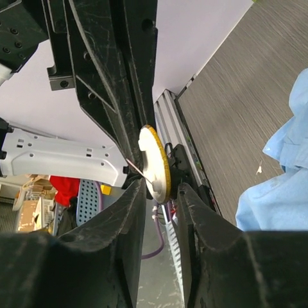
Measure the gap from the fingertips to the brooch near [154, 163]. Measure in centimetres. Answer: 1.6
